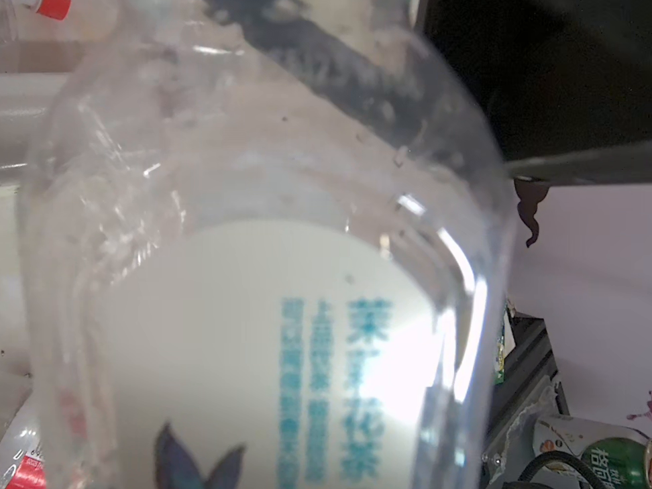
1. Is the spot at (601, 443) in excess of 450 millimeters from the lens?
Yes.
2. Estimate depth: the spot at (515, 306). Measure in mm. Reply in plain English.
Seen from the camera, the spot at (515, 306) lies at a depth of 709 millimeters.
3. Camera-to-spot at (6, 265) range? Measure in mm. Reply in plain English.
Relative to the camera, the spot at (6, 265) sits at a depth of 244 millimeters.
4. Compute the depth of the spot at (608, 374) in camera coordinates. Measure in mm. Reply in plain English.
The picture puts the spot at (608, 374) at a depth of 656 millimeters.
